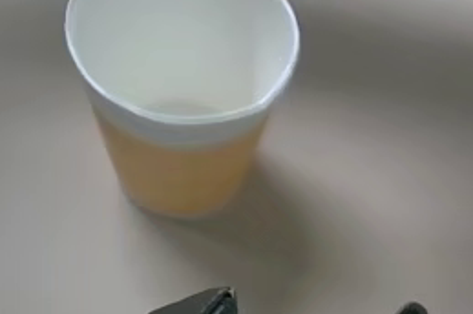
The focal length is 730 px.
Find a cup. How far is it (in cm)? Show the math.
Location: (183, 35)
Opposite edges: (94, 107), (298, 32)
Span in pixels = √((298 − 94)² + (107 − 32)²) = 217 px
Physical span ≈ 7.2 cm
Depth = focal length × physical span / span in pixels = 730 × 7.2 / 217 = 24.2 cm
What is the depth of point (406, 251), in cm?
31.9
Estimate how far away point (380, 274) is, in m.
0.312
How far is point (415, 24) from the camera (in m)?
0.374
